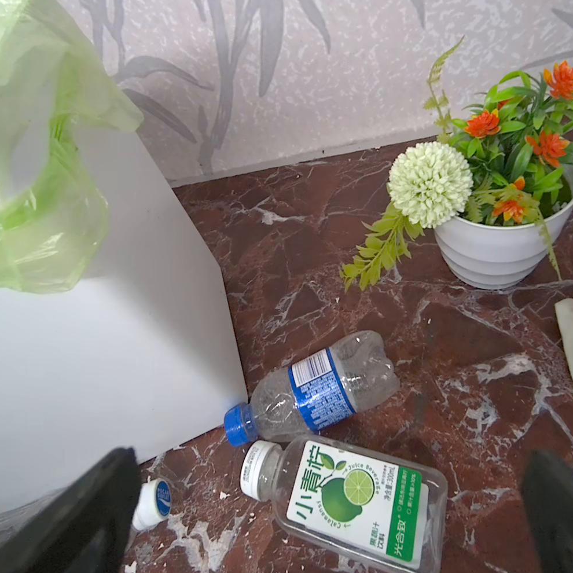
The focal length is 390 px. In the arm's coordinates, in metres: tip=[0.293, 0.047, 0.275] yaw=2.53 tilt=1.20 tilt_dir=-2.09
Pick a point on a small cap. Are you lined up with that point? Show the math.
Small cap: at (256, 454)
Going straight down, the gripper lands at: (401, 558)
Offset right in the image ≈ -0.110 m
Offset up in the image ≈ 0.067 m
Image right, in the arm's axes = (cos(yaw), sin(yaw)) = (cos(2.53), sin(2.53)) = (-0.819, 0.574)
Image up, in the arm's axes = (-sin(yaw), cos(yaw)) = (-0.574, -0.819)
Move = offset right × image right + offset up × image up = -0.110 × (-0.819, 0.574) + 0.067 × (-0.574, -0.819) = (0.052, -0.118) m
Goal = tip + move = (0.293, 0.047) + (0.052, -0.118) = (0.345, -0.071) m
Length of the move = √(0.052² + (-0.118)²) = 0.129 m
Lined up (within 0.02 m)? 0.129 ≥ 0.02, so no
